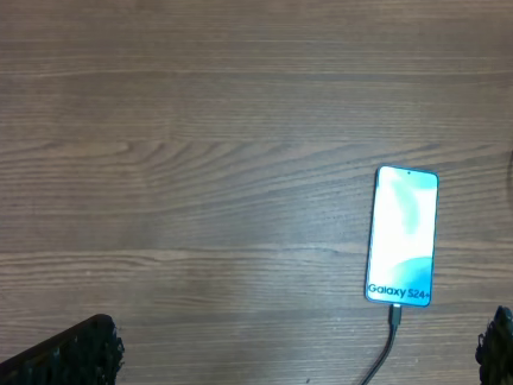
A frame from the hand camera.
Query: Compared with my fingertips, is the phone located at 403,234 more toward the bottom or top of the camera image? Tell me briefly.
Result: The phone located at 403,234 is closer to the top edge than the fingertips.
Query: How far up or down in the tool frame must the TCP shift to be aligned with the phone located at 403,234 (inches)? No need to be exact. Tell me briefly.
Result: Move 6 inches down.
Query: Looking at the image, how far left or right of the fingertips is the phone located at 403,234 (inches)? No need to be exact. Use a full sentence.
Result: For the fingers to line up with the phone located at 403,234, the hand should shift 4 inches to the right.
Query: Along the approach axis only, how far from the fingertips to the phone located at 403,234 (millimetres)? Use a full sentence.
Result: Measured along the approach axis, the fingertips are short of the phone located at 403,234 by 313 millimetres.
